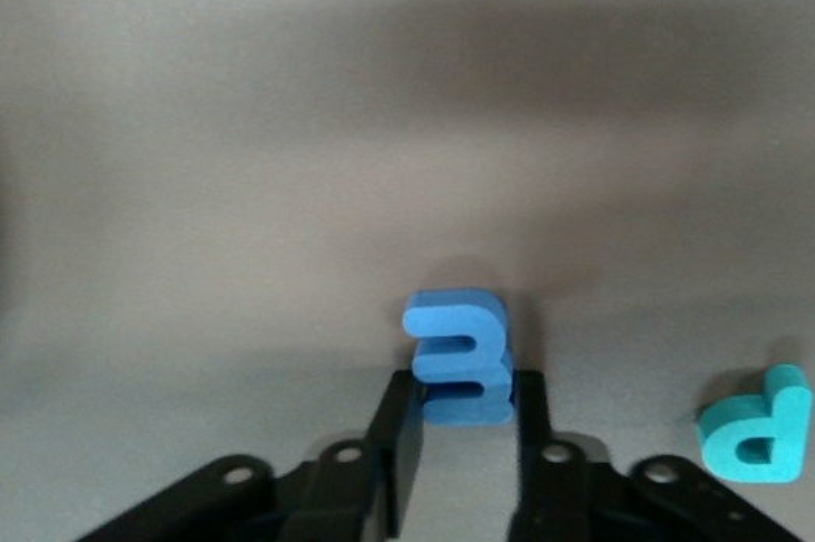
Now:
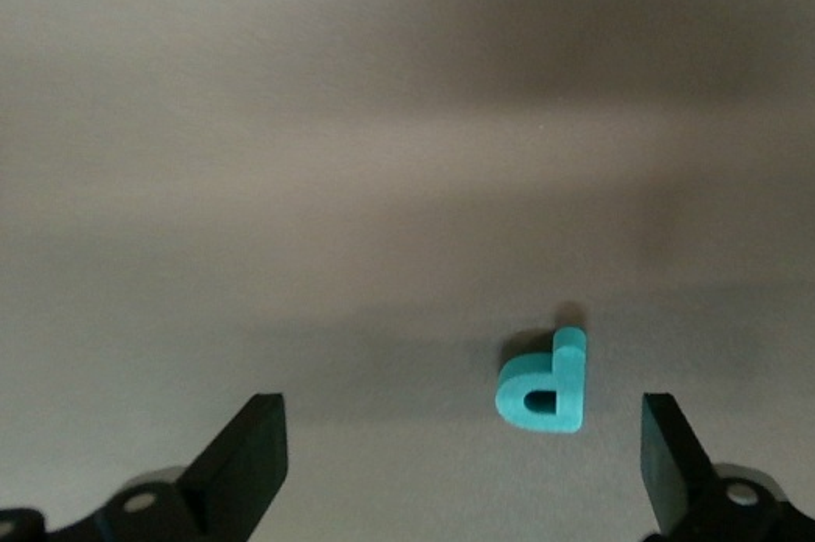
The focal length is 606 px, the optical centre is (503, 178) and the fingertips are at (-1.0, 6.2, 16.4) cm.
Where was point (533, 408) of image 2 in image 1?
[744, 457]
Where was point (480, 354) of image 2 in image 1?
[677, 398]
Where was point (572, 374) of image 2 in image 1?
[795, 418]
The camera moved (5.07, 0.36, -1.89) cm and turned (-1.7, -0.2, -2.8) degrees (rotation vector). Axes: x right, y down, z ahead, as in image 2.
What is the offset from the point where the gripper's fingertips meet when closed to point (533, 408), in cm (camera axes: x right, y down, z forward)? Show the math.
Match in image 1: (744, 457)
Lens distortion: small
Corrected for the turn = (744, 457) rotated by (1.7, 0.2, 2.8) degrees = (730, 447)
Disparity in x = 730 - 533 = 197 px
Pixels from centre = 730 - 503 = 227 px
Depth = (focal length × move right - pixels from centre × move ahead) / disparity = (606 × 5.07 - 227 × (-1.89)) / 197 = (3072.42 - (-429.03)) / 197 = 3501.45 / 197 = 17.8 cm
Right of the camera = (x - centre x) × depth / focal length = (533 - 503) × 17.8 / 606 = 0.9 cm
Down from the camera = (y - centre y) × depth / focal length = (408 - 178) × 17.8 / 606 = 6.8 cm
From the fingertips = (right, down, depth) - fingertips = (0.9, 6.8, 17.8) - (-1.0, 6.2, 16.4) = (1.9, 0.6, 1.4) cm
Would closing now pinch that exact spot? maybe
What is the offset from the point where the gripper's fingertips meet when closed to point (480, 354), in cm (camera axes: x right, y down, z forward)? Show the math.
Match in image 1: (677, 398)
Lens distortion: small
Corrected for the turn = (677, 398) rotated by (1.7, 0.2, 2.8) degrees = (667, 386)
Disparity in x = 667 - 480 = 187 px
Pixels from centre = 667 - 503 = 164 px
Depth = (focal length × move right - pixels from centre × move ahead) / disparity = (606 × 5.07 - 164 × (-1.89)) / 187 = (3072.42 - (-309.96)) / 187 = 3382.38 / 187 = 18.1 cm
Right of the camera = (x - centre x) × depth / focal length = (480 - 503) × 18.1 / 606 = -0.7 cm
Down from the camera = (y - centre y) × depth / focal length = (354 - 178) × 18.1 / 606 = 5.3 cm
From the fingertips = (right, down, depth) - fingertips = (-0.7, 5.3, 18.1) - (-1.0, 6.2, 16.4) = (0.3, -0.9, 1.7) cm
Would closing now pinch that exact spot? no
